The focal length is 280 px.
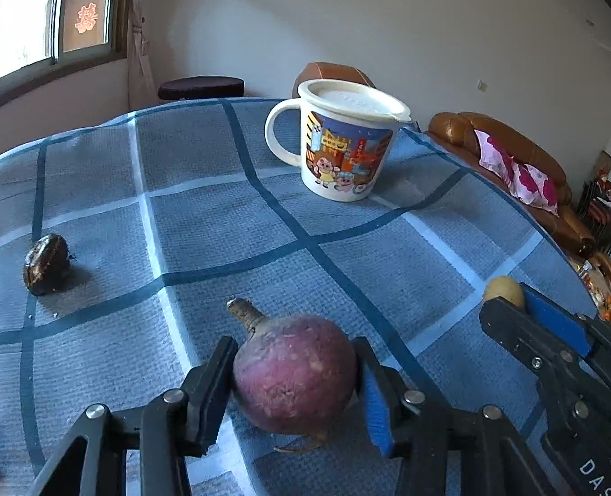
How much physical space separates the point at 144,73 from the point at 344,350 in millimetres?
2388

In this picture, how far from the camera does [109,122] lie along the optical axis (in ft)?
0.705

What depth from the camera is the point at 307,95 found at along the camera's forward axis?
195mm

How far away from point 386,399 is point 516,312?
71mm

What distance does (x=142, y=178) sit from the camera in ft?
0.689

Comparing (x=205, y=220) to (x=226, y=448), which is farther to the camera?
(x=205, y=220)

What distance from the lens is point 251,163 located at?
262 millimetres

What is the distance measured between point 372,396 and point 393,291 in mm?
106

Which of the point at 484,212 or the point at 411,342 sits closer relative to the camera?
the point at 411,342

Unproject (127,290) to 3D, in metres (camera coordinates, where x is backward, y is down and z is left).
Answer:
(-0.138, 0.023, 0.106)

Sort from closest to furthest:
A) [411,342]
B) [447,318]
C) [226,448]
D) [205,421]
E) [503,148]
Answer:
[205,421] < [226,448] < [411,342] < [447,318] < [503,148]

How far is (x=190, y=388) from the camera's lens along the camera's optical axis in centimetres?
7.6

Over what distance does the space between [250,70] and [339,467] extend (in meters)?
2.436

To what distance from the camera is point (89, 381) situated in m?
0.094

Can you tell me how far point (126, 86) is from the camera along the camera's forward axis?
1533 millimetres

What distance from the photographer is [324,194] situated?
255mm

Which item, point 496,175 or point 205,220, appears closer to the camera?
point 205,220

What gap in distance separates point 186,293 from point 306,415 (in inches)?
3.88

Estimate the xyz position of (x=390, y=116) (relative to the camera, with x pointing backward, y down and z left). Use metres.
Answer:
(-0.190, -0.103, -0.066)

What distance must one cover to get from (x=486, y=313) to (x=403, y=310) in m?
0.064

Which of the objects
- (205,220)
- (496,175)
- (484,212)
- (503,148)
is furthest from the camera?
(503,148)

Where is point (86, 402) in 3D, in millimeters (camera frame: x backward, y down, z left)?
(-86, 73, 106)

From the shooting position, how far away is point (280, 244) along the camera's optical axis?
7.63 inches
